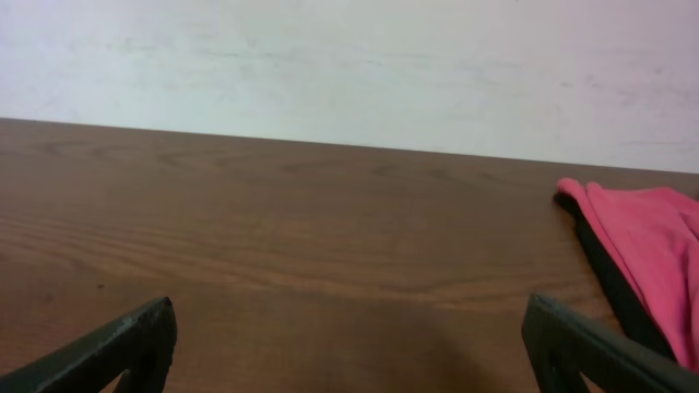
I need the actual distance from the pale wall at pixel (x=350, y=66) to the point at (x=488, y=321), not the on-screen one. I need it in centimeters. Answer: Around 40.9 cm, point to point.
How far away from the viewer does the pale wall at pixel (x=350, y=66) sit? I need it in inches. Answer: Maybe 21.5 in.
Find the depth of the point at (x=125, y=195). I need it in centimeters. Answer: Looks like 44.6 cm.
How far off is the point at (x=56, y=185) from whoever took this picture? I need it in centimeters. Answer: Roughly 45.8 cm.
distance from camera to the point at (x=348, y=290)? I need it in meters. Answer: Approximately 0.330 m.
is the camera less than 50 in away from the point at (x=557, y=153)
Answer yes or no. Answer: yes
